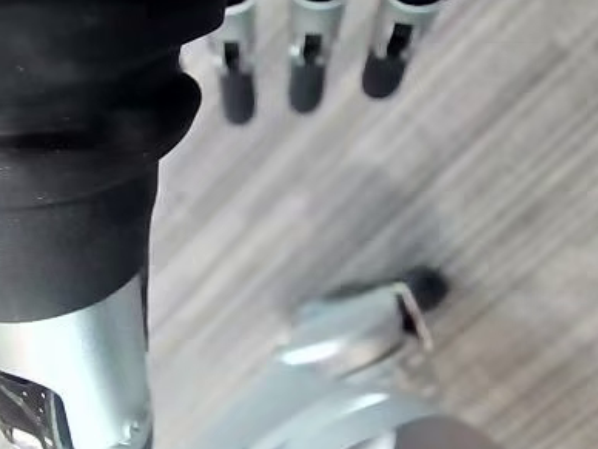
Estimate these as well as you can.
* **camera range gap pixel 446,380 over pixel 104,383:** 443 mm.
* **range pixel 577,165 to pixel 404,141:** 178 mm.
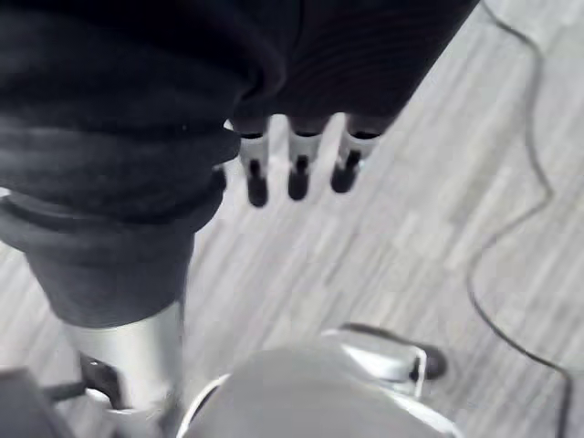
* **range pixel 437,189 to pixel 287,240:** 312 mm.
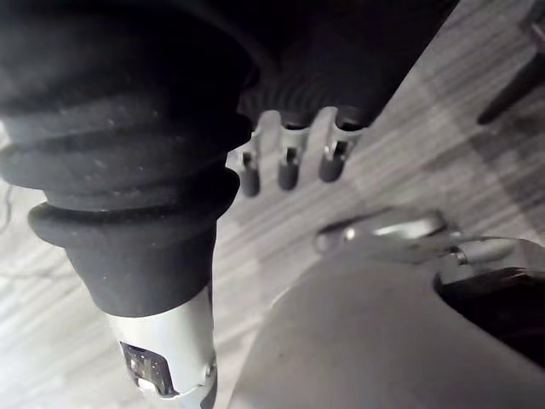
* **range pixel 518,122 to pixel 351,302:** 607 mm.
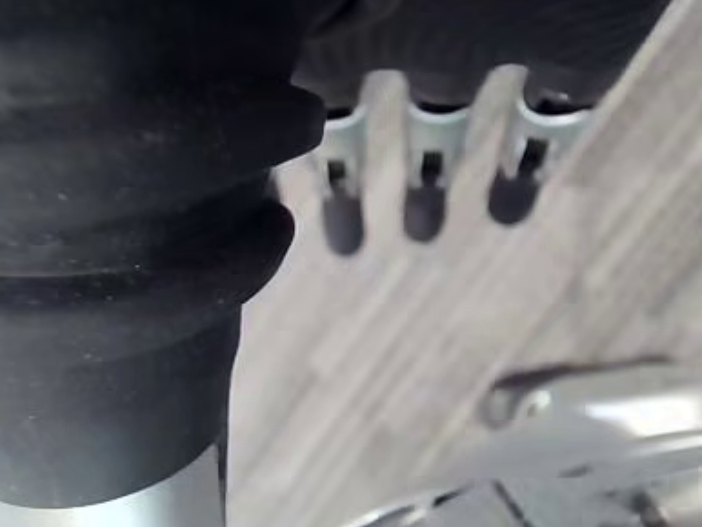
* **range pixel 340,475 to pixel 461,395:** 152 mm.
